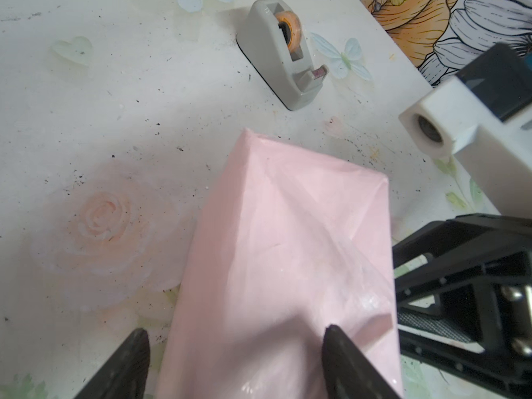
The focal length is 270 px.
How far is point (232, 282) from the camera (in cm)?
10.2
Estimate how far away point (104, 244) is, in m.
0.201
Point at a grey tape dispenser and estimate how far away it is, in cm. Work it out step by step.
Pixel: (282, 51)
Edge pixels: (250, 9), (316, 94)
Span in the image = sqrt((316 - 250)^2 + (94 - 9)^2) = 108 px
Actual span ≈ 11.9 cm
Distance from the camera = focal length * actual span / span in the image = 270 * 11.9 / 108 = 29.8 cm
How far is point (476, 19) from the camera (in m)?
0.464
